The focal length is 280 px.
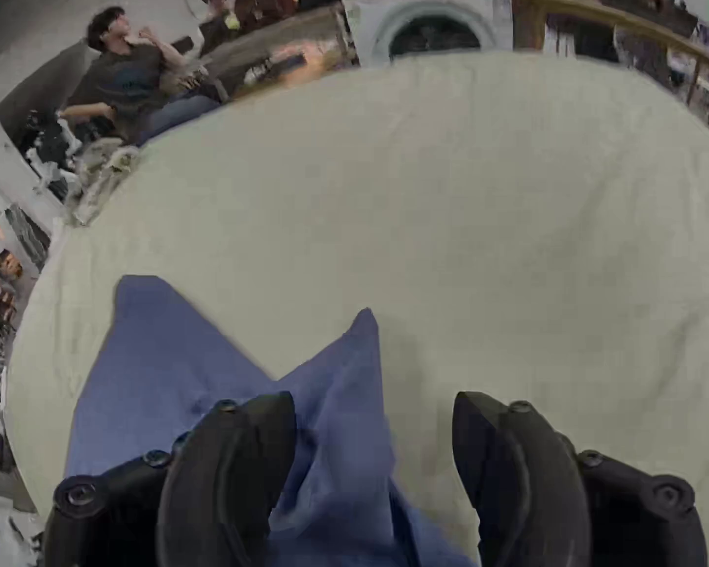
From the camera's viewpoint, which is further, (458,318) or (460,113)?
(460,113)

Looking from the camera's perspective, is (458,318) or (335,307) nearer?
(458,318)

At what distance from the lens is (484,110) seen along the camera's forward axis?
30.4cm

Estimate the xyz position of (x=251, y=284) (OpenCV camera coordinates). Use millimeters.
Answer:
(-92, 1, 239)

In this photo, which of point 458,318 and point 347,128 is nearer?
point 458,318

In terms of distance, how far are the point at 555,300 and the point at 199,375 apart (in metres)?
0.27

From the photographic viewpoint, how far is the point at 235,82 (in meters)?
1.33

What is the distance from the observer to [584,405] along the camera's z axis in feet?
0.39

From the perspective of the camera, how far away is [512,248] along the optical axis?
0.616ft

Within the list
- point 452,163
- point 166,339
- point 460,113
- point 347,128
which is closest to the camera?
point 166,339

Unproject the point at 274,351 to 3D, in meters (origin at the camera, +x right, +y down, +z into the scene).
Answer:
(-0.060, 0.050, 0.197)

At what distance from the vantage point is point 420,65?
0.47 meters

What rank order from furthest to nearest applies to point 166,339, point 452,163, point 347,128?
1. point 347,128
2. point 452,163
3. point 166,339

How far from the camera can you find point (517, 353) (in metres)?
0.15

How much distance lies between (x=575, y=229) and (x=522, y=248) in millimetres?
56

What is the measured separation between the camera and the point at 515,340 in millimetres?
154

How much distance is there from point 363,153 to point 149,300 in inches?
11.69

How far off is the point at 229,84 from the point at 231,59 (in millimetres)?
411

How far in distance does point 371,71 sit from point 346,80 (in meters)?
0.06

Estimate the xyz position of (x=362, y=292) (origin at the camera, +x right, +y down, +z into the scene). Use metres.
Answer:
(0.006, 0.007, 0.205)

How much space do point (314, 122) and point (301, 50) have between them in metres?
1.57

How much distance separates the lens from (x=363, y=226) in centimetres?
23.9

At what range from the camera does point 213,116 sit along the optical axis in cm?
66.0
